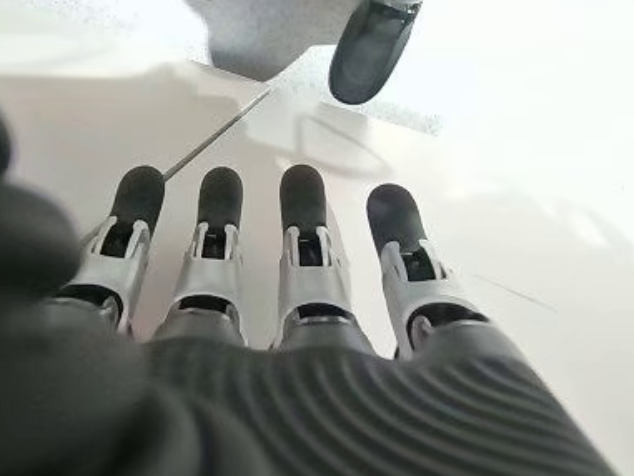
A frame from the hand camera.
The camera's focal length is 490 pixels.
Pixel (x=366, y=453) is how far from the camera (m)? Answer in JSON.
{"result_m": 0.060}
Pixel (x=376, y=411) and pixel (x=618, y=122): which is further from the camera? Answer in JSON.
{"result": "pixel (x=618, y=122)"}
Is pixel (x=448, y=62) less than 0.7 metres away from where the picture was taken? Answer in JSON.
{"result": true}
